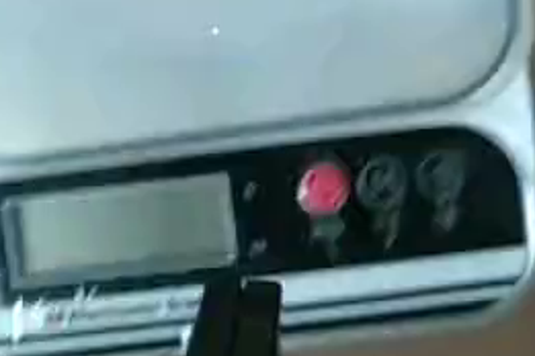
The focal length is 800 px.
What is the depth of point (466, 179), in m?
0.198
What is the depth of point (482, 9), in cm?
18.3
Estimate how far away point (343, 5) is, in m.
0.183
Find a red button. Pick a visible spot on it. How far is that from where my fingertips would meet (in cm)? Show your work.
Where the fingertips would meet: pixel (246, 324), depth ~ 15.6 cm
Red button: pixel (326, 189), depth ~ 19.7 cm
Ahead = object depth - fingertip depth = 19.7 - 15.6 = 4.1 cm
Right of the fingertips ~ 1.8 cm
Down from the fingertips ~ -2.0 cm
Total distance = sqrt(ahead**2 + right**2 + down**2) = sqrt(4.1**2 + 1.8**2 + (-2.0)**2) = 4.9 cm
